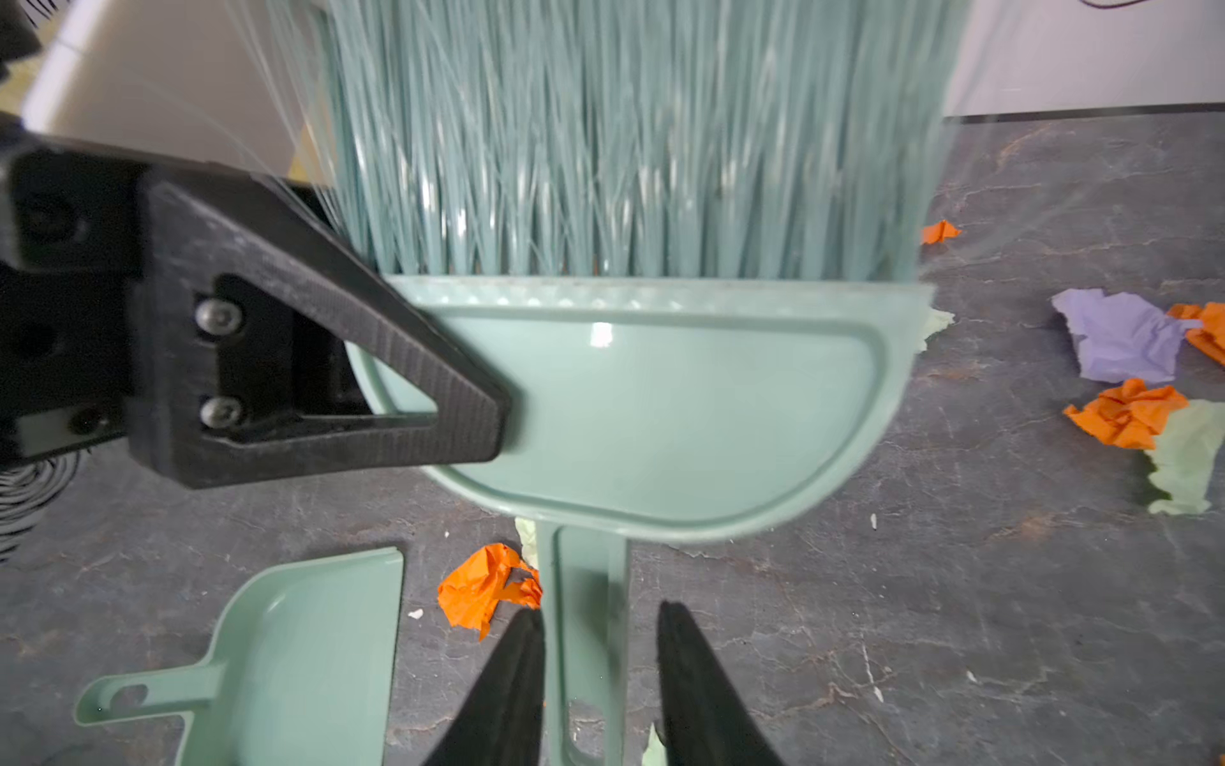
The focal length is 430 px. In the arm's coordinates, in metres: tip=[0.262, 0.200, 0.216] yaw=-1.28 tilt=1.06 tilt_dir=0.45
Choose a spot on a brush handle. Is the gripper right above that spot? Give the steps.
Brush handle: at (584, 556)
Spot straight below the gripper: (603, 630)
Error right in the image ≈ -0.001 m
Error up in the image ≈ 0.014 m
Image right, in the arm's axes = (cos(yaw), sin(yaw)) = (cos(-1.28), sin(-1.28)) = (0.287, -0.958)
Image up, in the arm's axes = (-sin(yaw), cos(yaw)) = (0.958, 0.287)
Move = error right * image right + error up * image up = -0.001 * (0.287, -0.958) + 0.014 * (0.958, 0.287) = (0.013, 0.005) m
Target = tip + move = (0.262, 0.200) + (0.013, 0.005) = (0.275, 0.205) m
Distance to move = sqrt(0.013^2 + 0.005^2) = 0.014 m
Lined up (within 0.02 m)? 0.014 < 0.02, so yes
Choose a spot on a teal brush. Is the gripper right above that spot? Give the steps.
Teal brush: at (635, 184)
Spot straight below the gripper: (603, 630)
Error right in the image ≈ 0.024 m
Error up in the image ≈ 0.061 m
Image right, in the arm's axes = (cos(yaw), sin(yaw)) = (cos(-1.28), sin(-1.28)) = (0.287, -0.958)
Image up, in the arm's axes = (-sin(yaw), cos(yaw)) = (0.958, 0.287)
Move = error right * image right + error up * image up = 0.024 * (0.287, -0.958) + 0.061 * (0.958, 0.287) = (0.065, -0.005) m
Target = tip + move = (0.262, 0.200) + (0.065, -0.005) = (0.327, 0.195) m
Distance to move = sqrt(0.065^2 + (-0.005)^2) = 0.065 m
Lined up (within 0.02 m)? 0.065 >= 0.02, so no
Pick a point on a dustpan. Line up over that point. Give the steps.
Dustpan: at (282, 698)
Spot straight below the gripper: (603, 630)
Error right in the image ≈ -0.288 m
Error up in the image ≈ -0.019 m
Image right, in the arm's axes = (cos(yaw), sin(yaw)) = (cos(-1.28), sin(-1.28)) = (0.287, -0.958)
Image up, in the arm's axes = (-sin(yaw), cos(yaw)) = (0.958, 0.287)
Move = error right * image right + error up * image up = -0.288 * (0.287, -0.958) + (-0.019) * (0.958, 0.287) = (-0.101, 0.270) m
Target = tip + move = (0.262, 0.200) + (-0.101, 0.270) = (0.161, 0.470) m
Distance to move = sqrt((-0.101)^2 + 0.270^2) = 0.288 m
Lined up before moving (within 0.02 m)? 0.288 >= 0.02, so no
